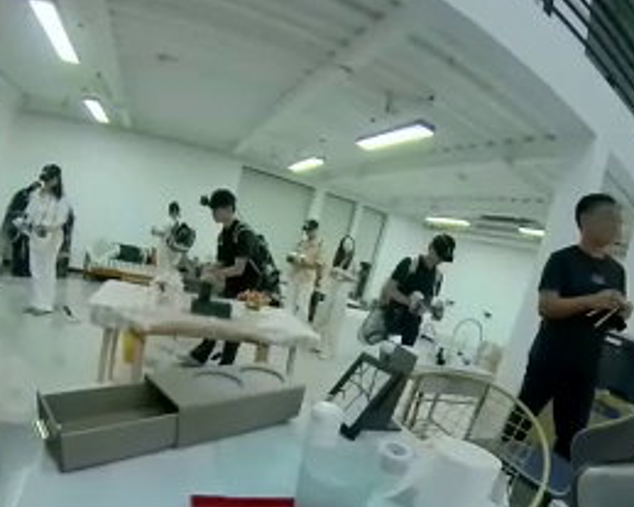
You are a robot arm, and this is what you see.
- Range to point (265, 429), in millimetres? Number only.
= 527
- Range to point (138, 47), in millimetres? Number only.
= 3286
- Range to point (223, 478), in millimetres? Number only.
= 377
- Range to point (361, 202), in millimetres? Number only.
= 5146
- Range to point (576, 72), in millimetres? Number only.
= 2112
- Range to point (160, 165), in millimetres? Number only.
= 5123
